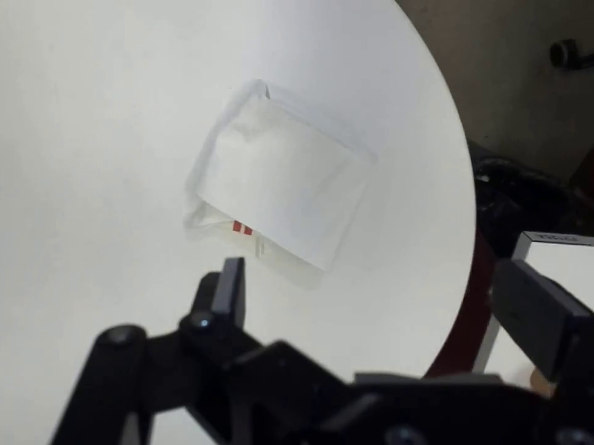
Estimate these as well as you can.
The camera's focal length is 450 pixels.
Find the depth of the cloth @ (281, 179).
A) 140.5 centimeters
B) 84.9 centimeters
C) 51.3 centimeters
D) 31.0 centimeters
C
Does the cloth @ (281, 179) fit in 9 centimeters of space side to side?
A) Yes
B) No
B
